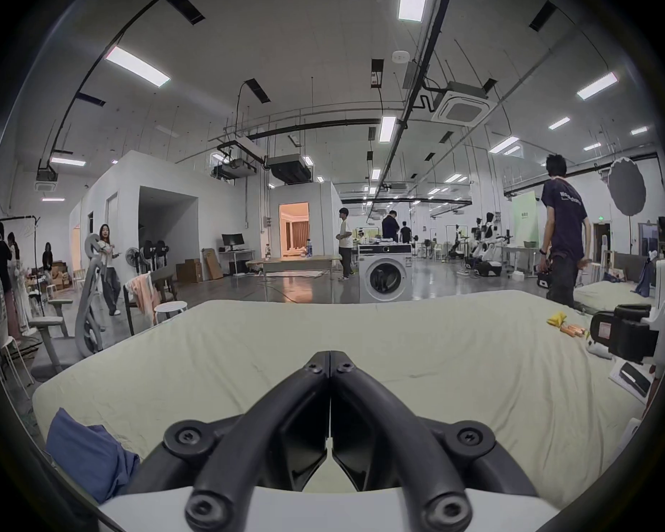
Prompt: In this picture, how far from the camera is the spot at pixel (209, 205) (m)? A rough figure will do. Digits only.
Response: 5.0

Prompt: The spot at pixel (339, 189) is how far from the camera (m)? A rough figure will do. Digits only.
Response: 8.7

Prompt: Depth estimate for the spot at pixel (262, 256), please. Use m. A rough figure will do. Digits only.
Response: 6.6

Prompt: depth from camera for the spot at pixel (396, 335)
Use m. A rough figure will do. Digits only.
Response: 0.6

Prompt: How far away from the viewer does the spot at pixel (335, 131) sit (m)? A rough figure will do. Digits only.
Response: 6.6

Prompt: Between the spot at pixel (388, 124) and the spot at pixel (270, 144), what's closest to the camera?
Response: spot at pixel (388, 124)

